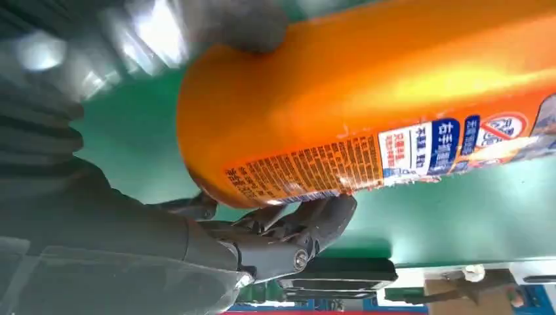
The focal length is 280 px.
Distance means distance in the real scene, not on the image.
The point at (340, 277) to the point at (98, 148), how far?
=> 49.0 cm
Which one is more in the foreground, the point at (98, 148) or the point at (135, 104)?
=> the point at (135, 104)
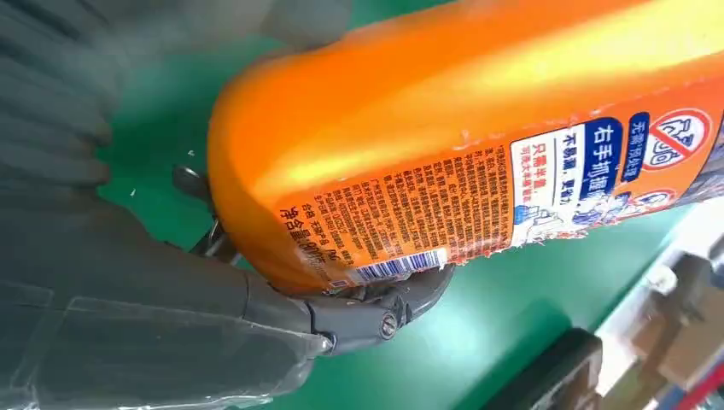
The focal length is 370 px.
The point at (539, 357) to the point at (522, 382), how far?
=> 4.5 cm
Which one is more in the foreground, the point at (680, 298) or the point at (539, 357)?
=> the point at (539, 357)
